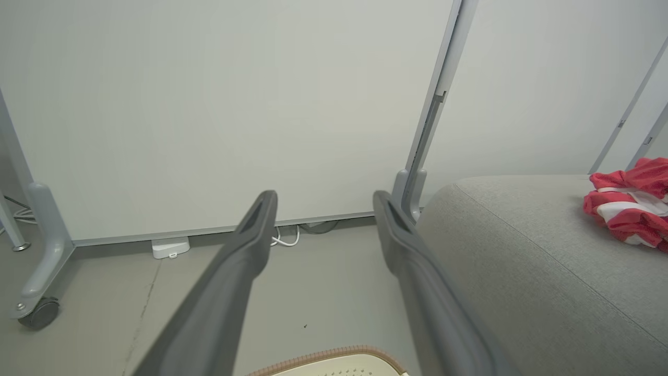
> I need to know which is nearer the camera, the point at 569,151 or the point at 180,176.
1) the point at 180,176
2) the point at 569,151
1
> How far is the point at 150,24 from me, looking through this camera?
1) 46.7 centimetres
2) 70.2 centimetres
1
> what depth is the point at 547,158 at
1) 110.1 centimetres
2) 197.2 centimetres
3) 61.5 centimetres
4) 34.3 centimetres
1
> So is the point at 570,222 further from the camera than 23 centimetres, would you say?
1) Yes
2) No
1
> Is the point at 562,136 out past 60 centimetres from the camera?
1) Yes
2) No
1
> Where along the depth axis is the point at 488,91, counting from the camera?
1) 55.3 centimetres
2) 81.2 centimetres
2
